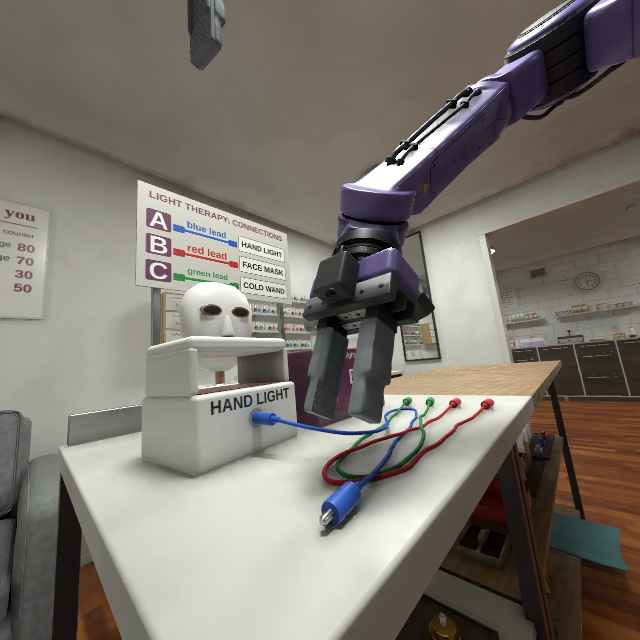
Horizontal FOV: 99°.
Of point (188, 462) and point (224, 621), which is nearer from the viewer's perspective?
point (224, 621)

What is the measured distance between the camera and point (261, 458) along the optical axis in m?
0.295

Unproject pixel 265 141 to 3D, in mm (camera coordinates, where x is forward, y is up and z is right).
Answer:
(1816, 1199, -366)

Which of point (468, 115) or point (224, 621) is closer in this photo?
point (224, 621)

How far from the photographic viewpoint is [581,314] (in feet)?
14.950

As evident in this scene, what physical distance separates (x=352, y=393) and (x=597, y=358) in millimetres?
5625

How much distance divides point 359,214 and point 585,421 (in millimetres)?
4276

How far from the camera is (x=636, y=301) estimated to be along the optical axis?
13.602 feet

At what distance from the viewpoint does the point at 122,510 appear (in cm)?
20.5

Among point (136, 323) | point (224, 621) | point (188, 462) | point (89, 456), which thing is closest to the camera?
point (224, 621)

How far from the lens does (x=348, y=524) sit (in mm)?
161

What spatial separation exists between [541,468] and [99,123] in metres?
2.789

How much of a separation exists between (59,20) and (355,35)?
1.263 metres

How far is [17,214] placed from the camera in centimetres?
145.5

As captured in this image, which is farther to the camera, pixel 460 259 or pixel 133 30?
pixel 460 259

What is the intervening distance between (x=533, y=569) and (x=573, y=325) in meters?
5.740

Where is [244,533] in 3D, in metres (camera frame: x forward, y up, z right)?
(0.162, -0.128, -0.045)

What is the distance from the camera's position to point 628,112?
6.088 ft

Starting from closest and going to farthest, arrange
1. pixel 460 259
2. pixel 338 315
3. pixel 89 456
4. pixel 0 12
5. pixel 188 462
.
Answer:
pixel 338 315 → pixel 188 462 → pixel 89 456 → pixel 0 12 → pixel 460 259

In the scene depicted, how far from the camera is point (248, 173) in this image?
82.51 inches

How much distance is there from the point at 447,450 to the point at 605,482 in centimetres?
243.4

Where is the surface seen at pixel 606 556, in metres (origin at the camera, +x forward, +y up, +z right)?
(1.017, -0.890, 1.078)

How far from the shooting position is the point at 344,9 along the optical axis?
117.4 centimetres
